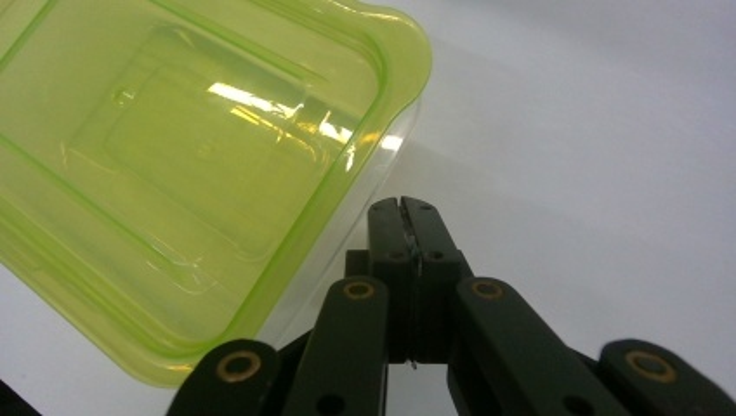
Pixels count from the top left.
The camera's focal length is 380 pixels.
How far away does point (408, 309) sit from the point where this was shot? 7.8 centimeters from the camera.
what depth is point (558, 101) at Estimated at 14.3 centimeters.
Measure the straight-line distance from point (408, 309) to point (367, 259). My estimate is 1.6 centimeters.
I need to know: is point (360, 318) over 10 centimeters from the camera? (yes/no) no
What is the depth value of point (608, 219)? It's roughly 13.2 centimeters from the lens.
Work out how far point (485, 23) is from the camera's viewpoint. It's about 15.3 centimeters away.
